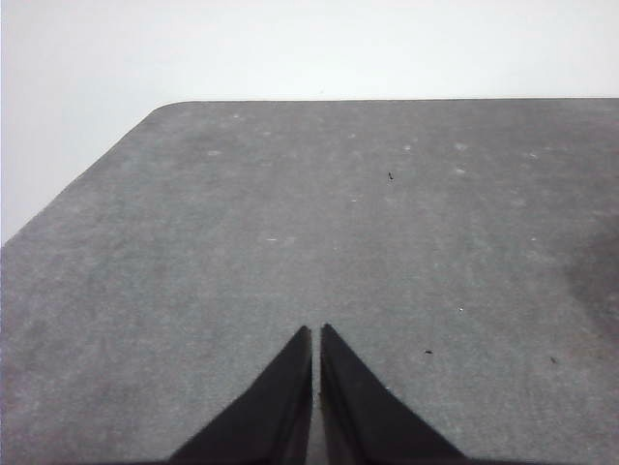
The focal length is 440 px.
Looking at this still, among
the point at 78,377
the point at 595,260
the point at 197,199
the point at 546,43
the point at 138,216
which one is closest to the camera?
the point at 78,377

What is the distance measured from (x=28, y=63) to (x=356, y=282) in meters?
0.65

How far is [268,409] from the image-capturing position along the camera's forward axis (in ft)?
0.26

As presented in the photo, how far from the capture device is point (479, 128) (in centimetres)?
58.4

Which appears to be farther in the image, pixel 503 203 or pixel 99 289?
pixel 503 203

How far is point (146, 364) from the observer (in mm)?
261

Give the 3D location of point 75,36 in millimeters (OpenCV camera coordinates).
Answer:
(-353, -288, 645)

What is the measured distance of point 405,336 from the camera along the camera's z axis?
0.911 ft

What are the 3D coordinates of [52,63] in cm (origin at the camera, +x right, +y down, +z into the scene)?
(-39.8, -25.6, 66.4)

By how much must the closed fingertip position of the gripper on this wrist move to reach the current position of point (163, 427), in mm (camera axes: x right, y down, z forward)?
(-80, 71, 104)

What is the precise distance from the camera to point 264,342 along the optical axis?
0.900 feet

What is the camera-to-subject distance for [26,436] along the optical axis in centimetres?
22.3

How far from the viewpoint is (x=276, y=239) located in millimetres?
371

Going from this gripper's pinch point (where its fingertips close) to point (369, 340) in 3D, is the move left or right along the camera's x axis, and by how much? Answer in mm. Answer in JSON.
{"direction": "right", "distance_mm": 32}

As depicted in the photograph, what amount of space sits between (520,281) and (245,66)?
1.699 feet

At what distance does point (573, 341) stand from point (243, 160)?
14.64 inches

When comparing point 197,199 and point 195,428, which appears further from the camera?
point 197,199

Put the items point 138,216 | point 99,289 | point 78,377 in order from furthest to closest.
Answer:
point 138,216 → point 99,289 → point 78,377

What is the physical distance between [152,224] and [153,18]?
39.5 centimetres

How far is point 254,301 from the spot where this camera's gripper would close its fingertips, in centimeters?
18.9

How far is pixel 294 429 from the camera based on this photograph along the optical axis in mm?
89

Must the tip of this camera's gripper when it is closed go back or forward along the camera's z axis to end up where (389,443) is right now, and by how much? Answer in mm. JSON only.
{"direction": "back", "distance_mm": 53}

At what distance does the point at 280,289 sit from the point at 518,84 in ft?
1.84

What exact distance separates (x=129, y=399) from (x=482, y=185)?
0.37 m

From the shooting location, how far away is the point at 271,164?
50.0cm

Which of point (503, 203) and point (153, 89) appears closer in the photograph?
point (503, 203)

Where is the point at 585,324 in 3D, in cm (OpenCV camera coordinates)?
(17.3, 5.9, 28.5)
